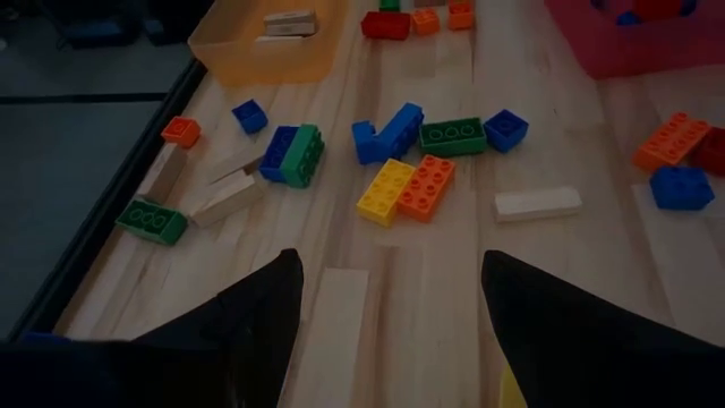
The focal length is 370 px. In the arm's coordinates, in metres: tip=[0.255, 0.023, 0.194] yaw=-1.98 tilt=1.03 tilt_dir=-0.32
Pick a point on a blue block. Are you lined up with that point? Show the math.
Blue block: pixel (677, 183)
Where the gripper would land, going straight down: (419, 403)
Gap right in the picture ≈ 0.233 m
Gap up in the picture ≈ 0.156 m
Picture right, in the arm's axes = (cos(yaw), sin(yaw)) = (cos(-1.98), sin(-1.98)) = (-0.398, -0.917)
Picture up, in the arm's axes = (-sin(yaw), cos(yaw)) = (0.917, -0.398)
Move = gap right × picture right + gap up × picture up = 0.233 × (-0.398, -0.917) + 0.156 × (0.917, -0.398) = (0.050, -0.276) m
Target = tip + move = (0.255, 0.023) + (0.050, -0.276) = (0.305, -0.253) m
Length of the move = √(0.050² + (-0.276)²) = 0.280 m
Lined up (within 0.02 m)? 0.280 ≥ 0.02, so no
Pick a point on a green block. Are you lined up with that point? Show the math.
Green block: pixel (454, 137)
Where the gripper would land, going straight down: (419, 403)
Gap right in the picture ≈ 0.057 m
Gap up in the picture ≈ 0.235 m
Picture right, in the arm's axes = (cos(yaw), sin(yaw)) = (cos(-1.98), sin(-1.98)) = (-0.398, -0.917)
Picture up, in the arm's axes = (-sin(yaw), cos(yaw)) = (0.917, -0.398)
Move = gap right × picture right + gap up × picture up = 0.057 × (-0.398, -0.917) + 0.235 × (0.917, -0.398) = (0.193, -0.146) m
Target = tip + move = (0.255, 0.023) + (0.193, -0.146) = (0.448, -0.123) m
Length of the move = √(0.193² + (-0.146)²) = 0.242 m
Lined up (within 0.02 m)? 0.242 ≥ 0.02, so no
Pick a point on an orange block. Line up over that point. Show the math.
Orange block: pixel (421, 196)
Where the gripper would land, going straight down: (419, 403)
Gap right in the picture ≈ 0.017 m
Gap up in the picture ≈ 0.164 m
Picture right, in the arm's axes = (cos(yaw), sin(yaw)) = (cos(-1.98), sin(-1.98)) = (-0.398, -0.917)
Picture up, in the arm's axes = (-sin(yaw), cos(yaw)) = (0.917, -0.398)
Move = gap right × picture right + gap up × picture up = 0.017 × (-0.398, -0.917) + 0.164 × (0.917, -0.398) = (0.144, -0.081) m
Target = tip + move = (0.255, 0.023) + (0.144, -0.081) = (0.399, -0.058) m
Length of the move = √(0.144² + (-0.081)²) = 0.165 m
Lined up to begin with (within 0.02 m)? 0.165 ≥ 0.02, so no
